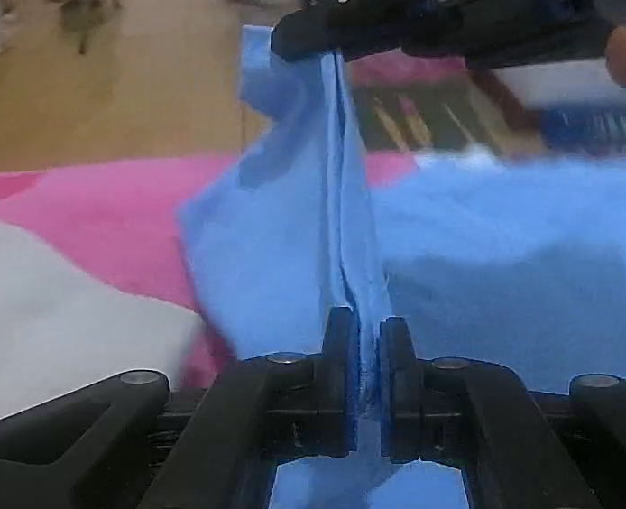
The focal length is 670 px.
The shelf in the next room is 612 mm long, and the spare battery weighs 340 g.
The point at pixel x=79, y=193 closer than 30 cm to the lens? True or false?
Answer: False.
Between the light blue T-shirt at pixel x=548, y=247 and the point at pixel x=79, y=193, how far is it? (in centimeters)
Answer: I get 27.0 cm.
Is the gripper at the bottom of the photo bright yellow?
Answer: No, it is black.
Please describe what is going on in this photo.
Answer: A black gripper at the bottom pinches a piece of light blue fabric, while another black tool holds the fabric's upper end. Pink and whitish cloth lies behind it on the left, and more blue fabric lies on the right. The background is blurry, with a tan surface at the upper left.
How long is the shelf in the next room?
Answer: The shelf in the next room is 612 mm long.
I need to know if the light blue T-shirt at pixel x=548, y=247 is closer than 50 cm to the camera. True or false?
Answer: True.
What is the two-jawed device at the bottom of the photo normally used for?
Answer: It is used for gripping and holding objects.
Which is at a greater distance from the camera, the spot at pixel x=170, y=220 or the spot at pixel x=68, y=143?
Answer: The spot at pixel x=68, y=143 is the farther one.
